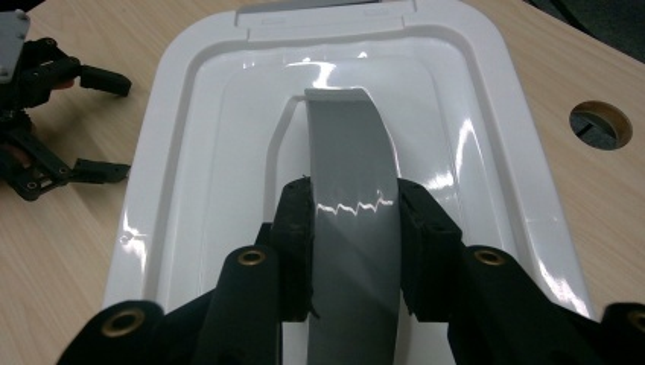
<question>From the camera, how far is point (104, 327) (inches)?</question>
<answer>I'd say 2.2 inches.</answer>
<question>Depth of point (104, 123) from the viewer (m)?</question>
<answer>About 0.324 metres.</answer>
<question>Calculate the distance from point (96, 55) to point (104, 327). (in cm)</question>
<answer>They're about 40.2 centimetres apart.</answer>
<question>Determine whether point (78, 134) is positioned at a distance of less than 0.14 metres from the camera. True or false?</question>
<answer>false</answer>
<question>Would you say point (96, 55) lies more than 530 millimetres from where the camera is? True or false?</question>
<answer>false</answer>
